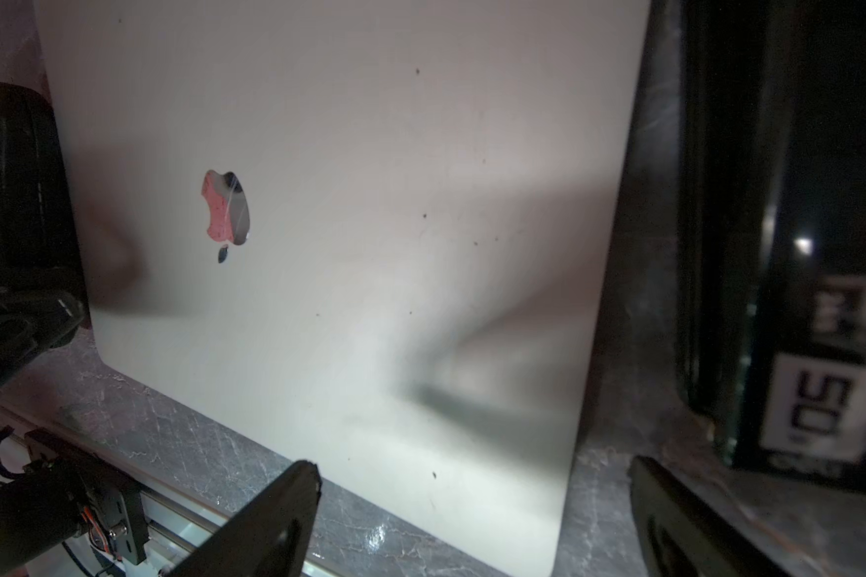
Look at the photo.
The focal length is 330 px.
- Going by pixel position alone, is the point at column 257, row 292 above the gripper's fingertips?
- Yes.
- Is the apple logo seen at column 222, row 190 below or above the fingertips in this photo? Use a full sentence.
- In the photo, the apple logo seen at column 222, row 190 is above the fingertips.
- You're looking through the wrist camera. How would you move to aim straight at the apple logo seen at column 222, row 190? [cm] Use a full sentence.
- Getting the TCP in line with the apple logo seen at column 222, row 190 takes 10.7 centimetres to the left and 6.0 centimetres up.
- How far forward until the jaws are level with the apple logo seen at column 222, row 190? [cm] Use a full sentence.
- Counting only the direction the gripper points, the apple logo seen at column 222, row 190 is ahead of the jaw tips by 8.2 centimetres.
